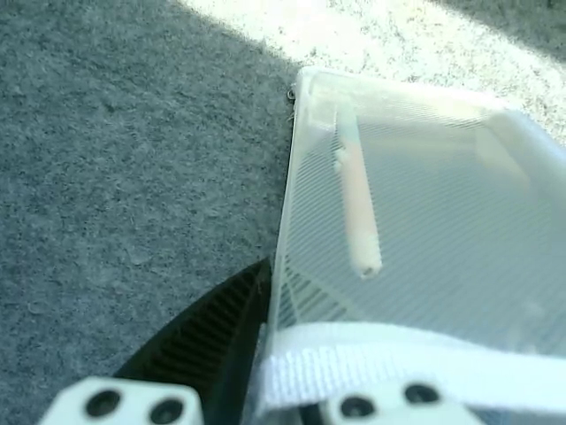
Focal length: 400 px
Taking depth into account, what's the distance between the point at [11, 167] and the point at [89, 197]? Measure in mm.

About 47 mm.

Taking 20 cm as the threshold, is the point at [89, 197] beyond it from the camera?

Yes.

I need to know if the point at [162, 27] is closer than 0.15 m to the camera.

No.

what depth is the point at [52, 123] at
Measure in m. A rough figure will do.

Somewhere near 0.24 m.

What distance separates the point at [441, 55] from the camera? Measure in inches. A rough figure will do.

Looks like 10 in.

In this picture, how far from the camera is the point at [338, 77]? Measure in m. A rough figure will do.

0.24 m or so.

